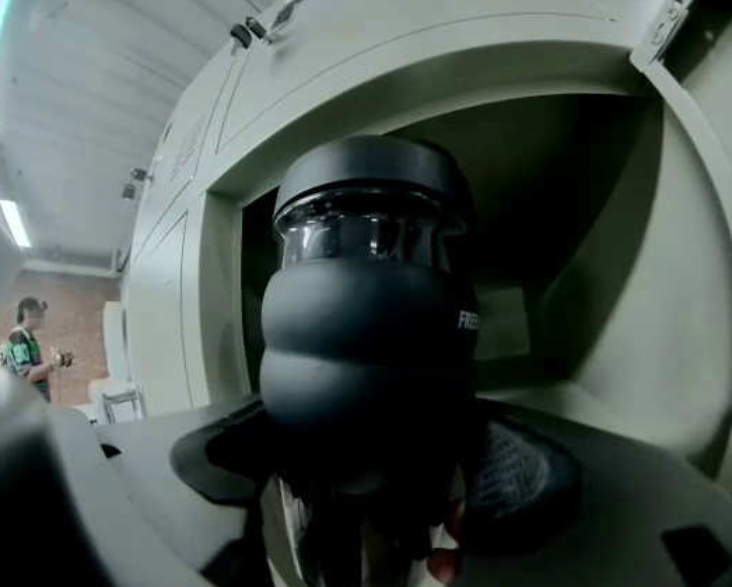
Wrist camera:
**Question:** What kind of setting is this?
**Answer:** Indoors, beside a large pale cabinet or machine

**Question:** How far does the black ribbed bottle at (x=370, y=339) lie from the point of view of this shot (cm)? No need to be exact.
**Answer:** The estimated depth of the black ribbed bottle at (x=370, y=339) from the camera is 7cm.

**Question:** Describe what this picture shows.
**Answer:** A close wrist-camera view shows a dark, rounded bottle-like object with a black cap in front of an open compartment in a pale cabinet or machine, with a person standing in the background on the left.

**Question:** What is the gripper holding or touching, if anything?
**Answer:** It appears to be holding a black bottle-like object with a clear band below its cap.

